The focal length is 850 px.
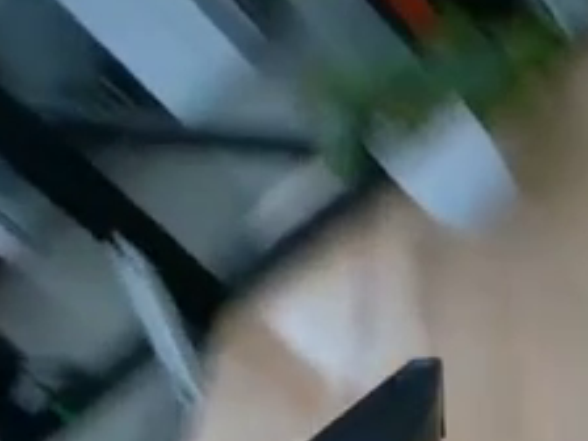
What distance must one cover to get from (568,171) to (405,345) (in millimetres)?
153

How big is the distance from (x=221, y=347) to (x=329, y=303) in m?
0.14

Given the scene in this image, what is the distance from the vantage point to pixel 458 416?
42.7 centimetres

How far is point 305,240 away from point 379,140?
227mm

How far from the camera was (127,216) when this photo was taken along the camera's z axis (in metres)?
0.76

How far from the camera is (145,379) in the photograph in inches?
33.06

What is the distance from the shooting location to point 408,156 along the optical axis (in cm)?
54.4

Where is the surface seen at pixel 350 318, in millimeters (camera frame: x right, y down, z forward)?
(42, 70, 605)

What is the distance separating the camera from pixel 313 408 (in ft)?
1.81

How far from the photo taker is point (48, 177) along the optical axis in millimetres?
740

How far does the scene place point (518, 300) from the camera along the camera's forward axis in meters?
0.46

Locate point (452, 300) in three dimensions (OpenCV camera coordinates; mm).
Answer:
(99, 50, 518)

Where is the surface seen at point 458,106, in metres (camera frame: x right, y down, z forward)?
(0.104, -0.072, 0.531)

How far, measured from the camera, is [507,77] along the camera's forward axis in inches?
26.25

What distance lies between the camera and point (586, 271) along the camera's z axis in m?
0.43
